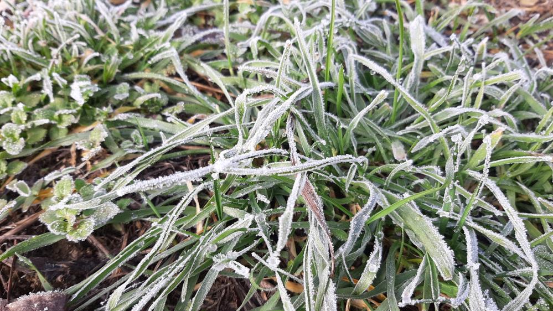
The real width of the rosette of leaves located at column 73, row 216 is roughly 3.8 centimetres.
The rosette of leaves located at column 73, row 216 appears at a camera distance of 25.3 centimetres.
